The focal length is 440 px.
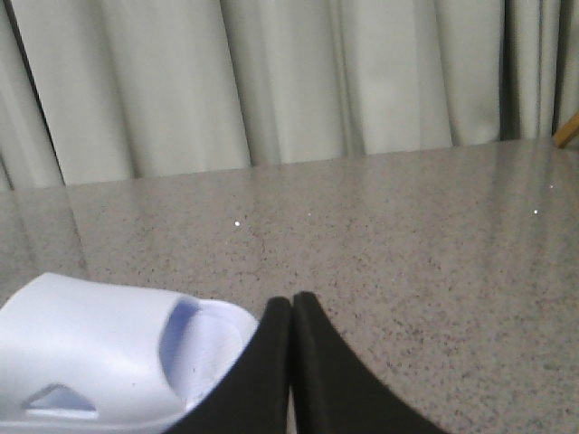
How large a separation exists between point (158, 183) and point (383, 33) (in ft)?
1.170

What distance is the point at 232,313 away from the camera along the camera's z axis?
255 millimetres

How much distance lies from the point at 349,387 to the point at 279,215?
383 mm

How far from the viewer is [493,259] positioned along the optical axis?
1.094ft

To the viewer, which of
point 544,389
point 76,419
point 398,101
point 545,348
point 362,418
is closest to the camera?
point 362,418

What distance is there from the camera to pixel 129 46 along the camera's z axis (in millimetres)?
583

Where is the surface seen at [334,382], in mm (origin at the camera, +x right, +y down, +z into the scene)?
(7, 29, 74)

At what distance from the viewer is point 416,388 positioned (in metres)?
0.222

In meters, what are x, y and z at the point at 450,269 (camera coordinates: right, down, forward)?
(0.115, 0.045, 0.325)

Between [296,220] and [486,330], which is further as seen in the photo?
[296,220]

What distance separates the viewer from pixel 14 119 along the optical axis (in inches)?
23.36

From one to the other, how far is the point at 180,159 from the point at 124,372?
0.472 m

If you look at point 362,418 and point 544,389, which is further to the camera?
point 544,389

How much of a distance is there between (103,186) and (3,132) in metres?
0.152

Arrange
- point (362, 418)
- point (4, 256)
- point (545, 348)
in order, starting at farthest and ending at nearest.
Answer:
point (4, 256), point (545, 348), point (362, 418)

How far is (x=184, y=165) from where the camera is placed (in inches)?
25.14

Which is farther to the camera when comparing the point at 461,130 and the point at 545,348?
the point at 461,130

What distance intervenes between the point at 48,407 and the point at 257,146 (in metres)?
0.476

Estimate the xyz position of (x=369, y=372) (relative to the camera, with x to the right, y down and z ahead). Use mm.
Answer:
(13, 29, 78)

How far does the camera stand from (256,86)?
0.605 metres

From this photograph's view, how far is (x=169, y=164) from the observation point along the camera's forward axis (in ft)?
2.097

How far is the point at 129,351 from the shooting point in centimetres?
20.2

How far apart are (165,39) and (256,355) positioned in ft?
1.889
